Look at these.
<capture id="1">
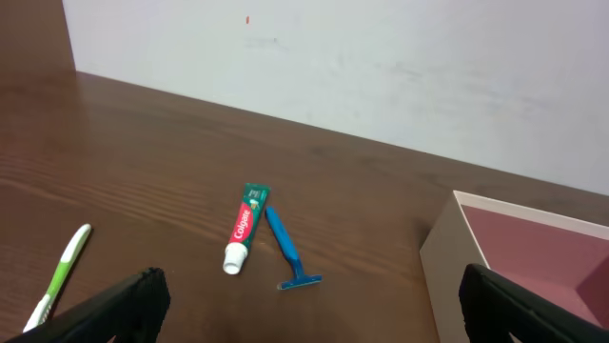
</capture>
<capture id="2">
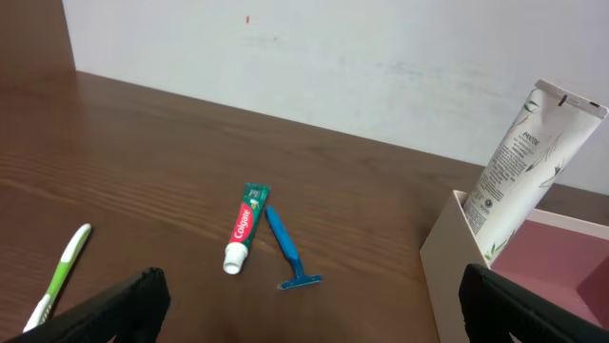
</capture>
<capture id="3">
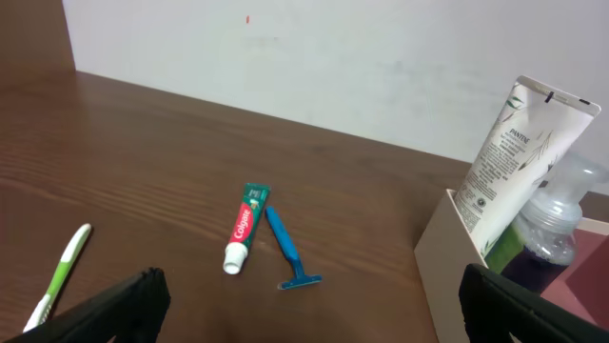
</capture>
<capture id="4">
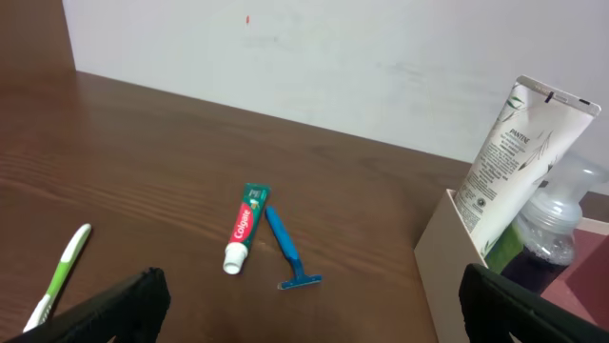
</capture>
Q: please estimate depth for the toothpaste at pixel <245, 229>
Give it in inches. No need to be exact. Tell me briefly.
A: 12in from the camera.
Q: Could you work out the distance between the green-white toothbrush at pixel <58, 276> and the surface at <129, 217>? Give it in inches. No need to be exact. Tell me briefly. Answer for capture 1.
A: About 3in.
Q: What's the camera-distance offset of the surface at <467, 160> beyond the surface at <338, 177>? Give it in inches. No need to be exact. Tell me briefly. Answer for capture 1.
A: The surface at <467, 160> is 5in farther back.
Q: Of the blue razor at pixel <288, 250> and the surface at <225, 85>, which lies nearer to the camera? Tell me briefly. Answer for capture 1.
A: The blue razor at pixel <288, 250> sits closer.
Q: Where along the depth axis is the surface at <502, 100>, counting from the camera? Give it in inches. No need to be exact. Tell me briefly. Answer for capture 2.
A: It's about 21in away.
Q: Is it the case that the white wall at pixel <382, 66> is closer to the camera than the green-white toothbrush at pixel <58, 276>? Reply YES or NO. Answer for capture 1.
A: NO.
